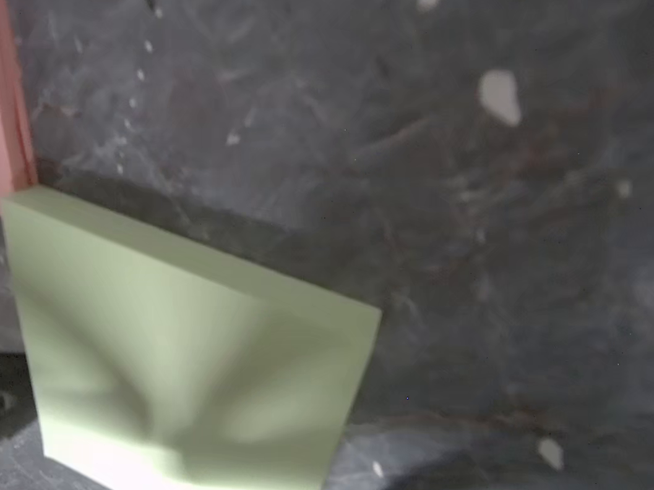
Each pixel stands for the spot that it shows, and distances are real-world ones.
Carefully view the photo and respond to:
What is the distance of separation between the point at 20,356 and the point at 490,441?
0.114 meters

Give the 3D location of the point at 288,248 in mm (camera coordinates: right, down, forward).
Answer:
(-8, 1, 76)

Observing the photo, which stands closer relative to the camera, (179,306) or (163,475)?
(179,306)

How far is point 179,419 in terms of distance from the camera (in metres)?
0.087

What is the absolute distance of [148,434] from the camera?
92mm

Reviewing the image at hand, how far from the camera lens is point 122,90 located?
0.238ft

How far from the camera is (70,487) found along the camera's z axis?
138mm

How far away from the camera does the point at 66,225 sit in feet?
0.252

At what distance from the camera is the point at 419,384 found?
79 millimetres

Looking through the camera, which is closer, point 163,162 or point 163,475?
point 163,162

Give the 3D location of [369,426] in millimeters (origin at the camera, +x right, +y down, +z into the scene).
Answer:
(8, 35, 86)

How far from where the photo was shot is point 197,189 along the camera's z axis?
2.99 inches

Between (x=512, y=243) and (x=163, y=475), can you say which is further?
(x=163, y=475)

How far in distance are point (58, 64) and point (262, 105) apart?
1.62 inches

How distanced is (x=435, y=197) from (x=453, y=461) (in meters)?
0.050

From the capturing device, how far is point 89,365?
8.9 cm

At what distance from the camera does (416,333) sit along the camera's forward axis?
7.5cm

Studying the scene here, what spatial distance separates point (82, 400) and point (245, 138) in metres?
0.075

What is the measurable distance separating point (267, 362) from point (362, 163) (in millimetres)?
37

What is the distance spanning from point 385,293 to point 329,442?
0.030 m

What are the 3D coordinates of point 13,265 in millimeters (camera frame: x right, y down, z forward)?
(-71, 4, 85)
